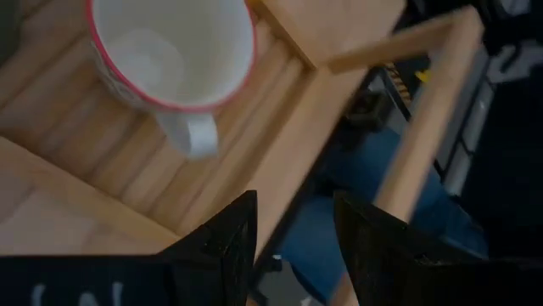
depth at pixel [383, 46]:
25.3 centimeters
real distance pixel [252, 40] to pixel [506, 146]:
297.3 centimeters
pixel [252, 40] z-depth:
15.2 centimeters
pixel [506, 146] distance from viewpoint:
233.7 centimeters
